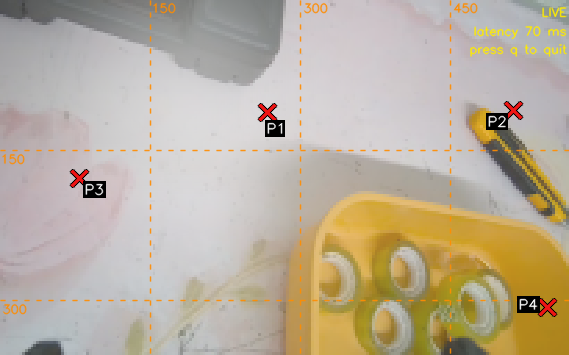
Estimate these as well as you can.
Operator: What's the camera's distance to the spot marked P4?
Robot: Around 362 mm.
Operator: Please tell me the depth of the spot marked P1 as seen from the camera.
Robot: Around 341 mm.
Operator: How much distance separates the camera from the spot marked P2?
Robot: Around 480 mm.
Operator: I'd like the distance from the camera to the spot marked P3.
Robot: Around 264 mm.
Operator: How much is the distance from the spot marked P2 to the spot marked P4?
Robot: Around 215 mm.
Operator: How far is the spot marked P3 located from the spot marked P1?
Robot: Around 157 mm.
